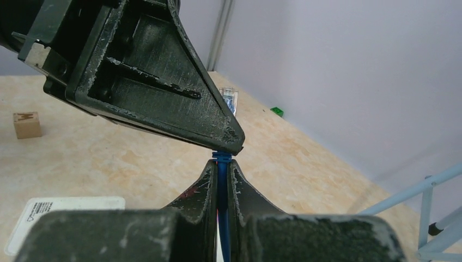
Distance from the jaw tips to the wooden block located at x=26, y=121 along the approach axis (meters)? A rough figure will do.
0.16 m
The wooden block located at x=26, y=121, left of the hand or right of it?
left
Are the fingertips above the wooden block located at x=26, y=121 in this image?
no
